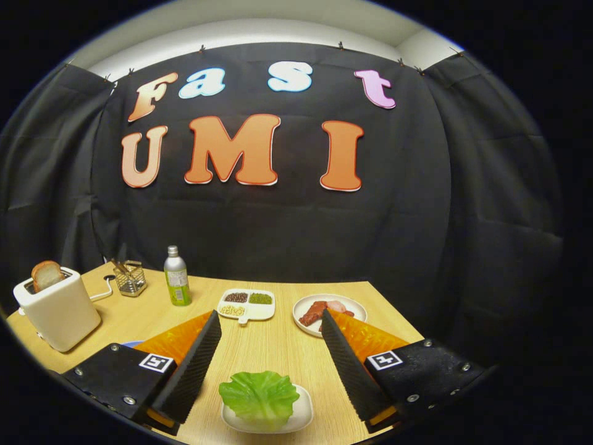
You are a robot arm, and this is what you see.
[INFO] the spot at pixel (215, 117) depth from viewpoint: 25 in.
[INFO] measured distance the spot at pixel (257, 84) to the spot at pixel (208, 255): 32 in.
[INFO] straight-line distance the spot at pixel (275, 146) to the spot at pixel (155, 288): 27 in.
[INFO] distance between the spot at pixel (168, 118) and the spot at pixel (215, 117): 9 in.
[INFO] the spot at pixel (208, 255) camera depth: 29 in.
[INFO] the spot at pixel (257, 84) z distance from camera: 25 in.
